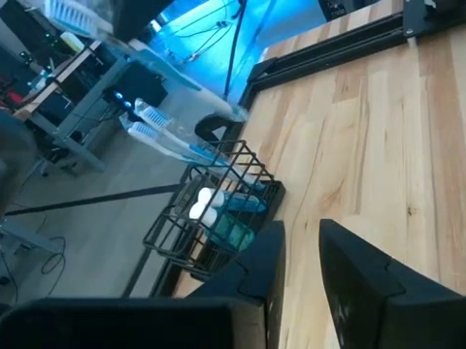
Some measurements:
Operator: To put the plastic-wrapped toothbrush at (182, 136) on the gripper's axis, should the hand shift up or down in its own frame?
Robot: down
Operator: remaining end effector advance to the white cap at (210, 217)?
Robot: 204 millimeters
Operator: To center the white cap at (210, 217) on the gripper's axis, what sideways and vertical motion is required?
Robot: 81 millimeters to the left / 99 millimeters down
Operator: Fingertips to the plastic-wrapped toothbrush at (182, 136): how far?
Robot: 283 millimeters
